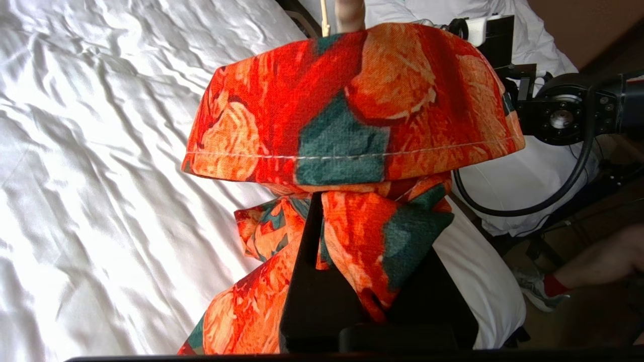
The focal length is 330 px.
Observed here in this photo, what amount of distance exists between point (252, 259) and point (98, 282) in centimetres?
17.7

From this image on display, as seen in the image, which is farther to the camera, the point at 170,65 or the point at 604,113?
the point at 170,65

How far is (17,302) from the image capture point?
1.077 feet

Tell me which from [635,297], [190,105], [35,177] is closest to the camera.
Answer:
[35,177]

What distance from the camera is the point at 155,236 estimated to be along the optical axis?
414 millimetres

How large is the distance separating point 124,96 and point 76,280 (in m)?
0.304

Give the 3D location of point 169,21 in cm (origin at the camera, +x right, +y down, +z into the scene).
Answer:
(-31.6, -34.4, 67.2)

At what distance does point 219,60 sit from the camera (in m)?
0.653

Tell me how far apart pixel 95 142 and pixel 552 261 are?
6.087 ft

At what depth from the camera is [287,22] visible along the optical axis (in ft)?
2.739

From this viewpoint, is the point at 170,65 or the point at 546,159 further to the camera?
the point at 546,159

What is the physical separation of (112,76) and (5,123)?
0.531ft

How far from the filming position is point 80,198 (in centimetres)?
41.1

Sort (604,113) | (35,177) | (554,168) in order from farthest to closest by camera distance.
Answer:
(554,168) > (35,177) > (604,113)

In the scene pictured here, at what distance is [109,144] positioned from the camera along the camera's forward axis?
0.469 metres

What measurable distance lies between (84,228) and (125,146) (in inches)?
5.45

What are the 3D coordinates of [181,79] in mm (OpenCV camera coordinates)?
(-253, -193, 587)

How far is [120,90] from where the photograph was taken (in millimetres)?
527

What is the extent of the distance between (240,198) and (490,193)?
0.942 metres

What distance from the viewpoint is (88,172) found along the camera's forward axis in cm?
43.2

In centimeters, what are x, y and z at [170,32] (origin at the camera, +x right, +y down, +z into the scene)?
(-30.6, -31.2, 65.4)

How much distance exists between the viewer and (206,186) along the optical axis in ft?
1.593

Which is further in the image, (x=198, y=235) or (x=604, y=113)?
(x=198, y=235)
